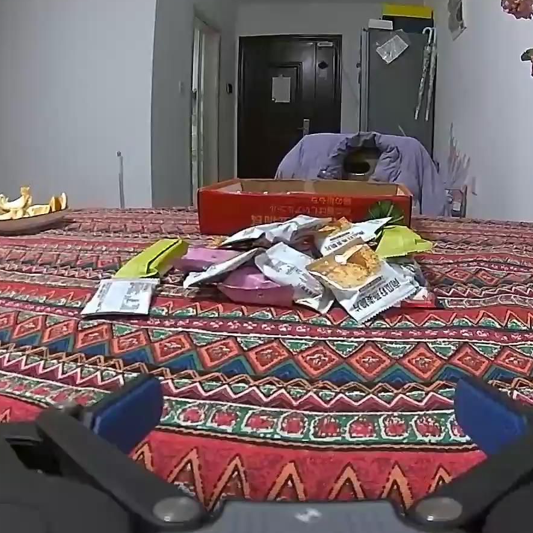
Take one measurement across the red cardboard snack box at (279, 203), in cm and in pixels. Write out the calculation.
Actual size ≈ 32.5 cm
Endpoints: (197, 208), (411, 197)
Size in pixels = √((411 - 197)² + (208 - 197)²) = 214 px
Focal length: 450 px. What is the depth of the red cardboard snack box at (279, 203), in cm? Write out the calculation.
Depth = focal length × actual size / size in pixels = 450 × 32.5 / 214 = 68.3 cm
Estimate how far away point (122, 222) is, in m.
0.80
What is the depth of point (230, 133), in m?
4.81
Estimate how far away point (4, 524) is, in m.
0.04
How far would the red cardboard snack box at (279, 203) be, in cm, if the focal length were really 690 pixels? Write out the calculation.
Depth = focal length × actual size / size in pixels = 690 × 32.5 / 214 = 104.8 cm
